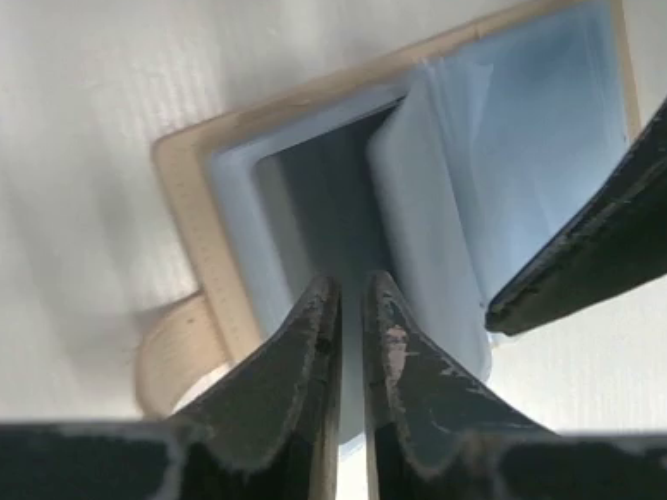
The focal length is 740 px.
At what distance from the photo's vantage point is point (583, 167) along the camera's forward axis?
0.240m

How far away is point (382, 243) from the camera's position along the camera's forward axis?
208mm

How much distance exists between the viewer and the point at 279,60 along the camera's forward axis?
19.3 cm

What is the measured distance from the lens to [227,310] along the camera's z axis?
0.651 ft

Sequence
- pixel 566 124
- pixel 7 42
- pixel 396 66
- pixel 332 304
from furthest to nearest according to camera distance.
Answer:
pixel 566 124 → pixel 396 66 → pixel 7 42 → pixel 332 304

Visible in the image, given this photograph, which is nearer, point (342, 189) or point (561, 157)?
point (342, 189)

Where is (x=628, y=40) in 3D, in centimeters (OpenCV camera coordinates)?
(10.2, -7.2, 24.8)

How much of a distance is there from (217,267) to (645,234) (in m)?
0.106

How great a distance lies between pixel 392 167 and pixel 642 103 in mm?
114

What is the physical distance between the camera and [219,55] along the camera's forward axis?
0.185 metres

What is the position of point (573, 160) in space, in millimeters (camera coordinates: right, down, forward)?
(78, -29, 237)

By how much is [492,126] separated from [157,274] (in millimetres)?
105

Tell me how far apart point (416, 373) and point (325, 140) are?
0.352 ft

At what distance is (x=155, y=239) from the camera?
7.44 inches

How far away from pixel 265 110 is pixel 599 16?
0.114 m

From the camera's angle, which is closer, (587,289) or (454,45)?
(587,289)

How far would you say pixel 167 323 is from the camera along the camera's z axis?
0.194 meters

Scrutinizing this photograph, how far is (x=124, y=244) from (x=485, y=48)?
115 mm

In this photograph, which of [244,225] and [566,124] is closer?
[244,225]

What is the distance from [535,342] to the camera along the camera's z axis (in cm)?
26.1

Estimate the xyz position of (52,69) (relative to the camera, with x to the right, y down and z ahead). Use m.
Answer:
(-0.064, -0.041, 0.168)

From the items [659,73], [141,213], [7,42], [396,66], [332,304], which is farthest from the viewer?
[659,73]

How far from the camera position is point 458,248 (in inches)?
8.61
